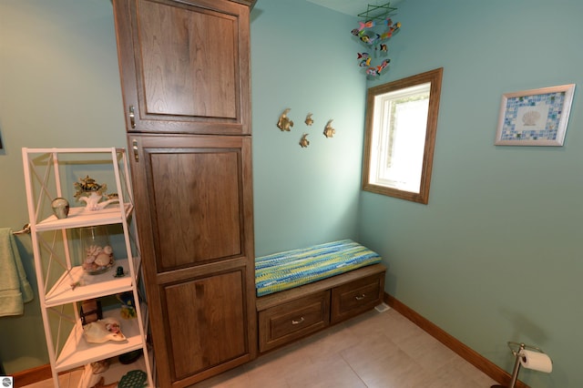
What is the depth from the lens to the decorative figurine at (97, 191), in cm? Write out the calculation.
Opposite edges: (74, 194), (118, 194)
Actual size across the view ≈ 23.9 cm
Apparent size = 118 - 74 = 44 px
Focal length ≈ 240 px
Depth = focal length × actual size / apparent size = 240 × 23.9 / 44 = 130.4 cm
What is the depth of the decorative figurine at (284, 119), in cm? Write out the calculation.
Opposite edges: (286, 108), (286, 131)
Actual size across the view ≈ 19.3 cm
Apparent size = 131 - 108 = 23 px
Depth = focal length × actual size / apparent size = 240 × 19.3 / 23 = 201.4 cm
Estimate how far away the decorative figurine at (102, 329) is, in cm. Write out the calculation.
Opposite edges: (83, 332), (121, 329)
Actual size across the view ≈ 21.8 cm
Apparent size = √((121 - 83)² + (332 - 329)²) = 38 px
Depth = focal length × actual size / apparent size = 240 × 21.8 / 38 = 137.7 cm
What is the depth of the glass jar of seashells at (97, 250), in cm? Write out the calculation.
Opposite edges: (96, 226), (96, 274)
Actual size across the view ≈ 28.2 cm
Apparent size = 274 - 226 = 48 px
Depth = focal length × actual size / apparent size = 240 × 28.2 / 48 = 141.0 cm
